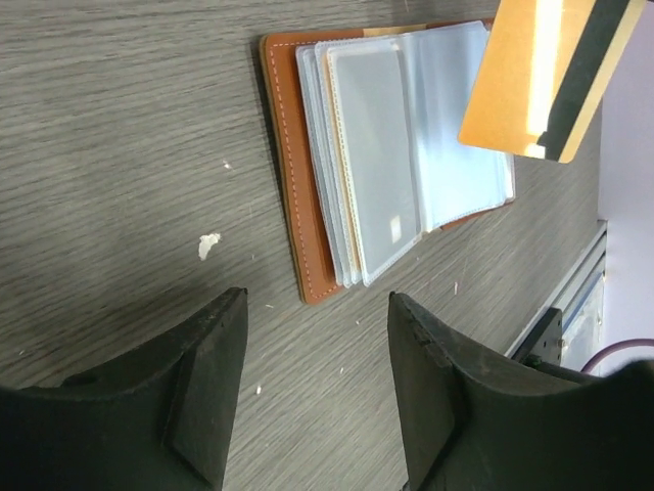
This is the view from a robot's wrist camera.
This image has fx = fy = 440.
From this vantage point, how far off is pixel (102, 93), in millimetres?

Approx. 118 millimetres.

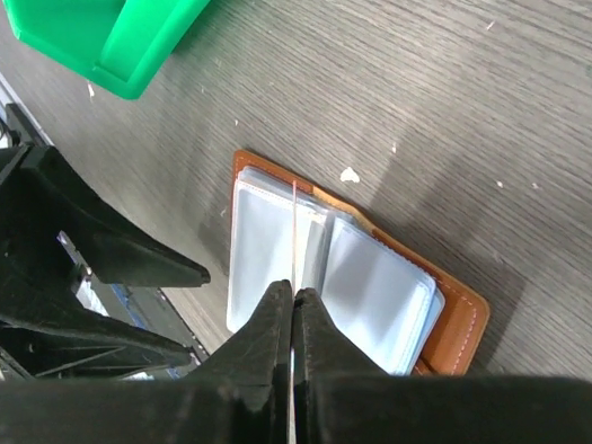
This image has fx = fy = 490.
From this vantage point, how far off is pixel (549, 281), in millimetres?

Approx. 159 millimetres.

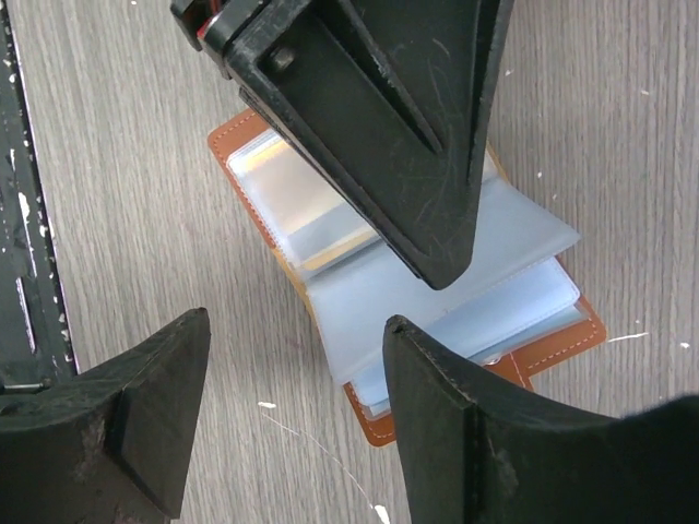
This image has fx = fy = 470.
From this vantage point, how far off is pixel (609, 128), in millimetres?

Approx. 209 millimetres.

